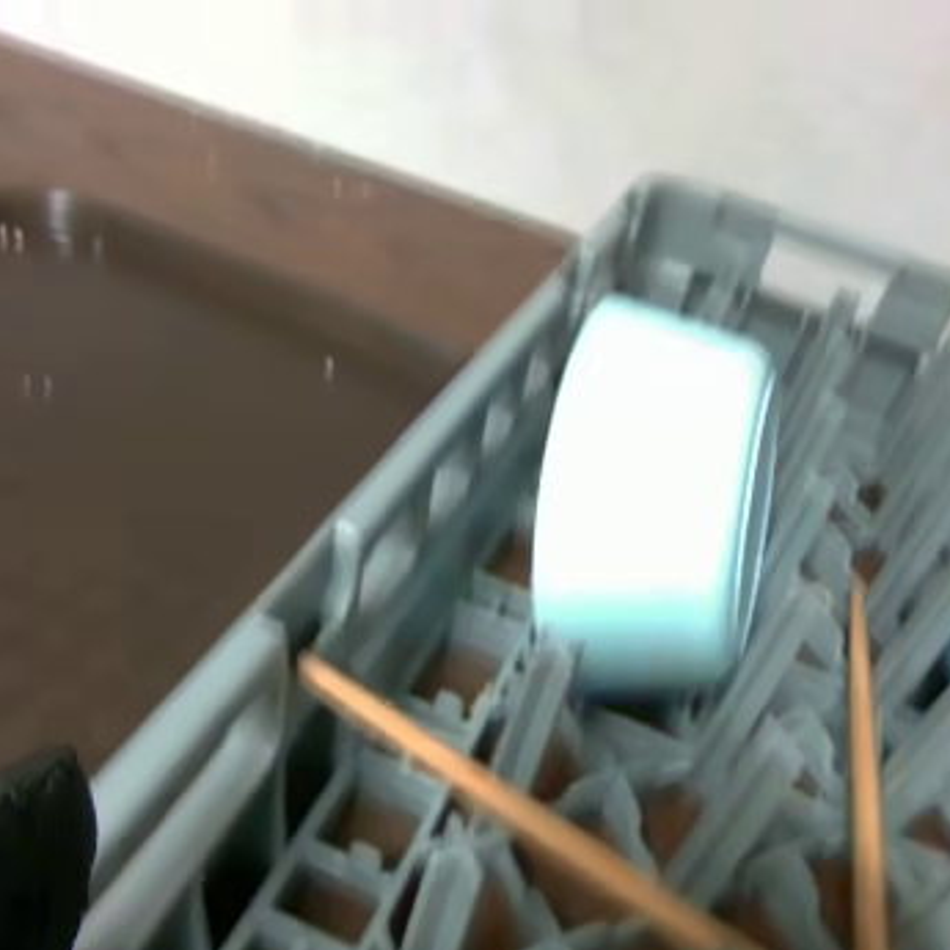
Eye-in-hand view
Say the move that gets the fingers lined up with the chopstick seen at (557, 841). Report lengths in mm. Format: JSON Positive means right and up.
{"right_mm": 1, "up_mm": -79}

Is the white bowl seen at (656, 477) left or right of the gripper, and by how much, in mm? Format: JSON Positive means right.
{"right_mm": 24}

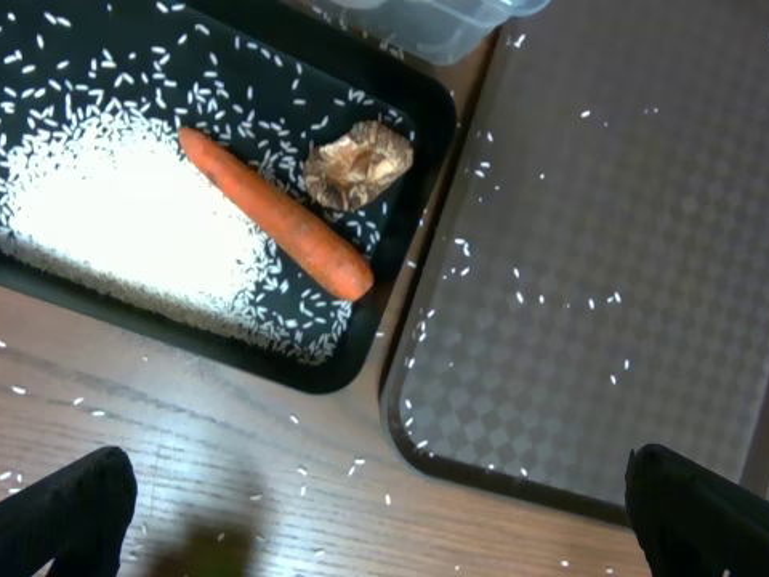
Is the small orange carrot seen at (319, 249) left or right of the gripper, and by how much, in mm? Format: JSON Count right as positive.
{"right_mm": -34}

